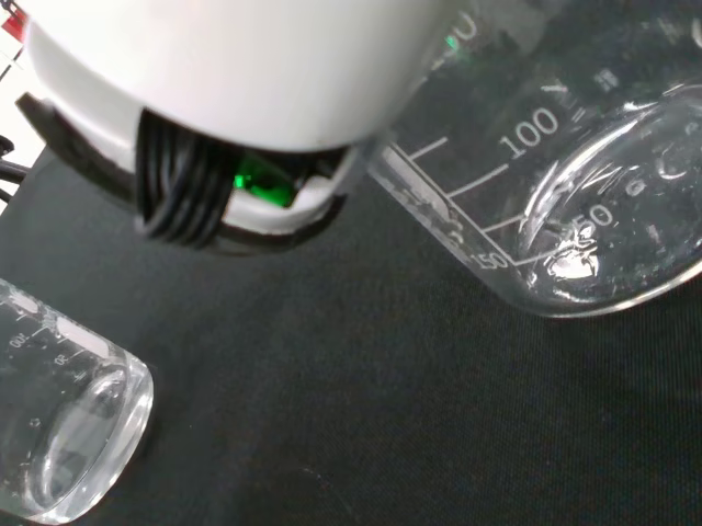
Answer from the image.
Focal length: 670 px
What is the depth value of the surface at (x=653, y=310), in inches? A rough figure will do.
Somewhere near 5 inches.
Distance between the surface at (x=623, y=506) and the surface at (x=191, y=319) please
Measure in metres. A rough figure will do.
Best guess: 0.18 metres.
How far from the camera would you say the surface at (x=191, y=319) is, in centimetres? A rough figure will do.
It's about 26 centimetres away.
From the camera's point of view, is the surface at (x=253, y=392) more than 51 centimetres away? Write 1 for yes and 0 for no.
0
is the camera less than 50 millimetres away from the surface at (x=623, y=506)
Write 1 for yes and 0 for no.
0
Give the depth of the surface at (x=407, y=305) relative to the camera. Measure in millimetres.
Roughly 181 millimetres from the viewpoint.
